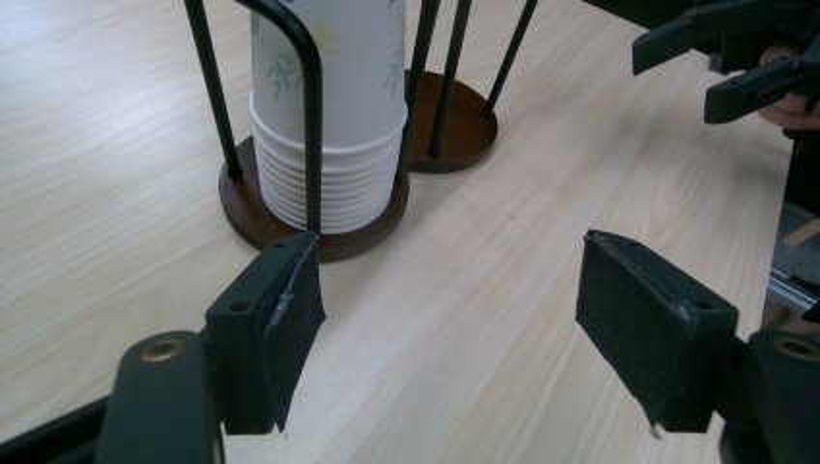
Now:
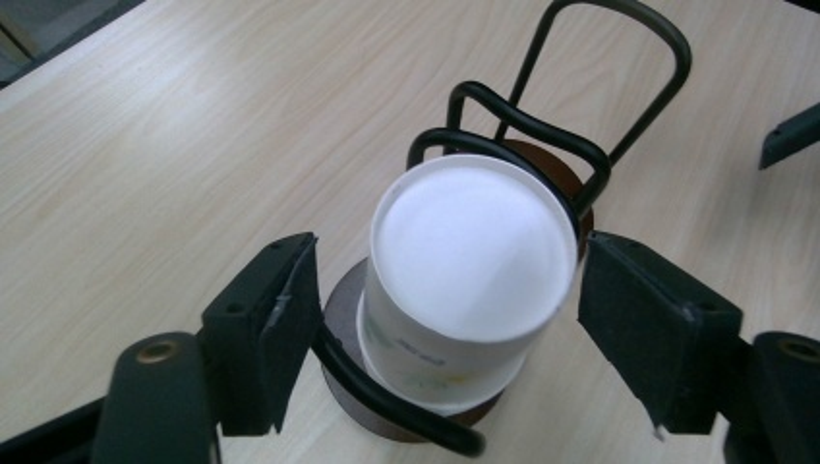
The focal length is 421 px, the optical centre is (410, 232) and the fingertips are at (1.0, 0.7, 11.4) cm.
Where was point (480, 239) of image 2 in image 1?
out of view
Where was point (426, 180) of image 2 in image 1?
out of view
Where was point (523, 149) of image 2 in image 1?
[439, 77]
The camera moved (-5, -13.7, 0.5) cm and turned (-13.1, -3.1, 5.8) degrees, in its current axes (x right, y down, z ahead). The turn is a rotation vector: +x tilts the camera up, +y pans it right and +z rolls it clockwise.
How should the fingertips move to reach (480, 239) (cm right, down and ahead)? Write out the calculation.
Same point in image 1: out of view, so can't triangulate
Estimated depth: about 11.2 cm
Right of the camera = (x - centre x) * depth / focal length = (480 - 410) * 11.2 / 421 = 1.9 cm
Down from the camera = (y - centre y) * depth / focal length = (239 - 232) * 11.2 / 421 = 0.2 cm
Offset = (right, down, depth) - fingertips = (1.9, 0.2, 11.2) - (1.0, 0.7, 11.4) = (0.9, -0.5, -0.2) cm
Between the fingers? yes
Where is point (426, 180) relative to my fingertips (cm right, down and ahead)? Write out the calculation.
Same point in image 1: out of view, so can't triangulate
Estimated depth: about 12.0 cm
Right of the camera = (x - centre x) * depth / focal length = (426 - 410) * 12.0 / 421 = 0.5 cm
Down from the camera = (y - centre y) * depth / focal length = (180 - 232) * 12.0 / 421 = -1.5 cm
Offset = (right, down, depth) - fingertips = (0.5, -1.5, 12.0) - (1.0, 0.7, 11.4) = (-0.5, -2.2, 0.6) cm
Between the fingers? no
